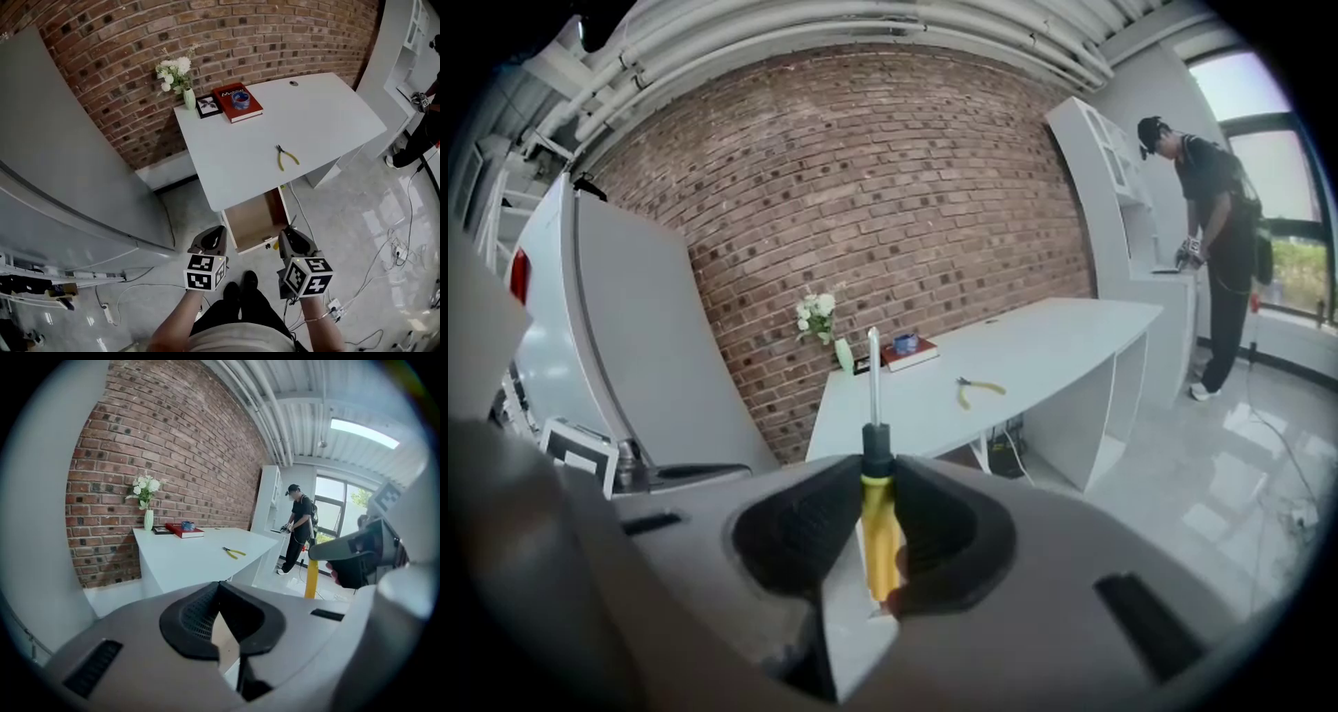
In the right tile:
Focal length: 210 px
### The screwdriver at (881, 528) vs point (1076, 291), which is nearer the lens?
screwdriver at (881, 528)

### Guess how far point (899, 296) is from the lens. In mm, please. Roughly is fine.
845

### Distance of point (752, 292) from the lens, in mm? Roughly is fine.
731

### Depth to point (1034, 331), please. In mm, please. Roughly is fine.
599

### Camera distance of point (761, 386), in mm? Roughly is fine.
817

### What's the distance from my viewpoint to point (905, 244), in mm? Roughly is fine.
804

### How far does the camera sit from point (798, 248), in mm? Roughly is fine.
728

